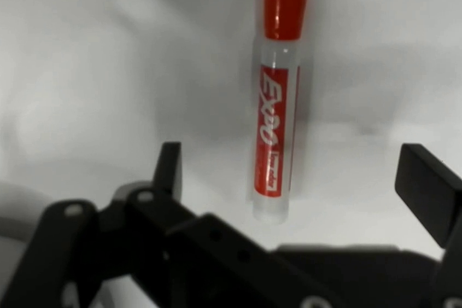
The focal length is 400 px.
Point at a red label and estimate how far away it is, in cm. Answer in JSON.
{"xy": [274, 76], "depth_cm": 17.9}
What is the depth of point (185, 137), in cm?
20.7
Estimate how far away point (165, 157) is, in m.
0.140
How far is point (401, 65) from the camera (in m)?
0.183
